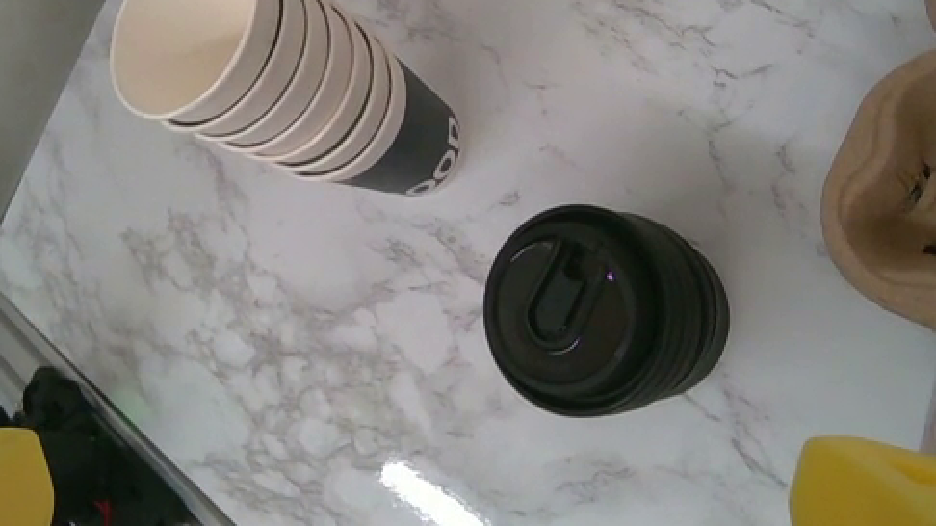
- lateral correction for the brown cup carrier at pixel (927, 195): Right
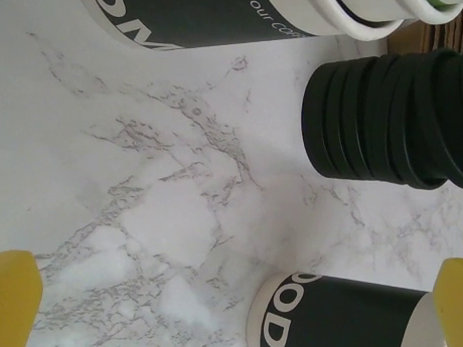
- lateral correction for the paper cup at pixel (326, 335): Right
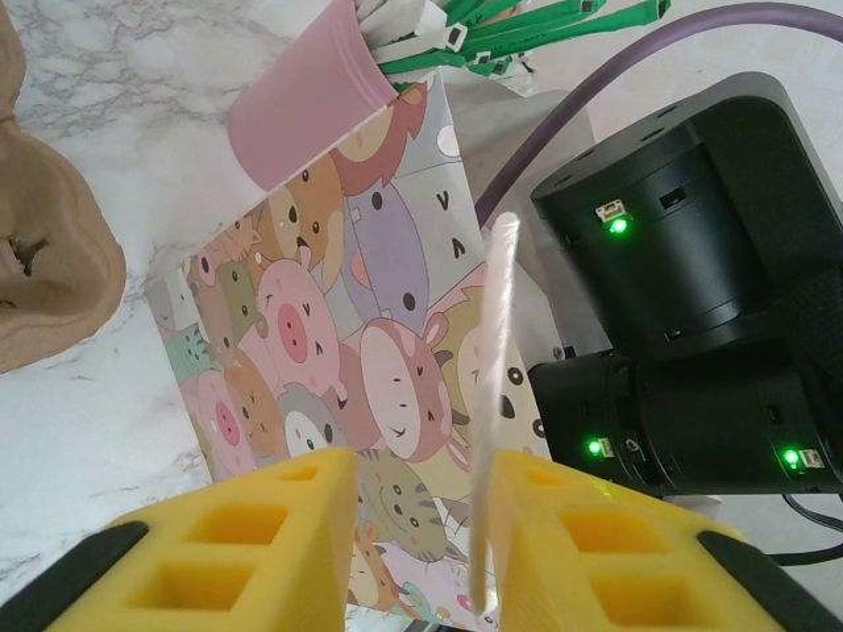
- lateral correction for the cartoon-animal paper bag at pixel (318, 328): Left
